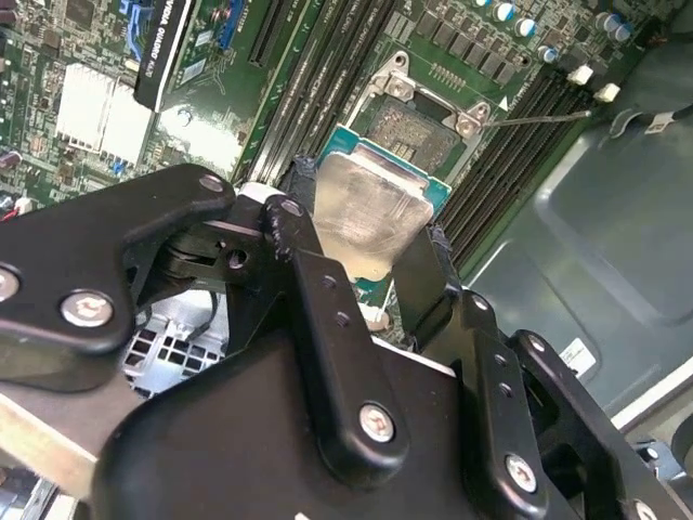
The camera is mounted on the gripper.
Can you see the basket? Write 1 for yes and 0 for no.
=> 0
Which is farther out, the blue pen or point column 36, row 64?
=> no blue pen in this image
Range to the cpu (cm)? Don't use digits.
=> fourteen centimetres
